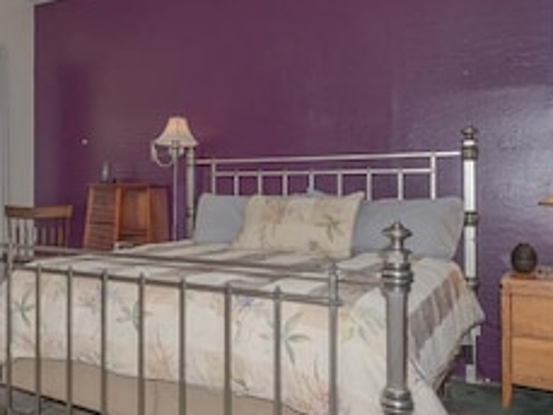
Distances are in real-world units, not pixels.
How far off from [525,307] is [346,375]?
175cm

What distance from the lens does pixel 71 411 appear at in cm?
261

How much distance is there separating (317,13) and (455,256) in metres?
1.82

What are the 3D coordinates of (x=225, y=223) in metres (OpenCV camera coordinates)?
(-0.36, 0.10, 4.03)

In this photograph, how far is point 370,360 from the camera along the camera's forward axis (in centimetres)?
213

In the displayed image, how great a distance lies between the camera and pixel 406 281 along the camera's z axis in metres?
2.01

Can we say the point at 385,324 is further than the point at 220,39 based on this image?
No

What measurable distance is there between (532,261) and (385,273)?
202 cm

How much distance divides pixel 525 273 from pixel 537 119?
88cm

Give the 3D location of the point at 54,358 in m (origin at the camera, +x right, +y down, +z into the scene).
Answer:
(-0.99, 0.68, 2.59)

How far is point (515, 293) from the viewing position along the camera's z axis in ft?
11.8

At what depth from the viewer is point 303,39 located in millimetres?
4466

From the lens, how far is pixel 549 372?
3568mm

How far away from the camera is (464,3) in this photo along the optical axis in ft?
13.5

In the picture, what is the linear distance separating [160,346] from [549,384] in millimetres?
2110

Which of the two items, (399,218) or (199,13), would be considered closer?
(399,218)

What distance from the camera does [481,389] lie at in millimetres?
3969

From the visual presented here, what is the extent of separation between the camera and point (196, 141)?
15.5 ft

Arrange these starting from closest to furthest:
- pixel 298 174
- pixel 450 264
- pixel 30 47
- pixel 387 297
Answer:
pixel 387 297 < pixel 450 264 < pixel 298 174 < pixel 30 47

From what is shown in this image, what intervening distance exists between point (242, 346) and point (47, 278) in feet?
3.12

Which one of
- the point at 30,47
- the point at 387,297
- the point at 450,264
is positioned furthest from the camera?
the point at 30,47

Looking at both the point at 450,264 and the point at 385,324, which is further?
the point at 450,264

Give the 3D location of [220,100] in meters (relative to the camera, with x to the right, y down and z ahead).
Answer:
(-0.46, -0.83, 4.72)
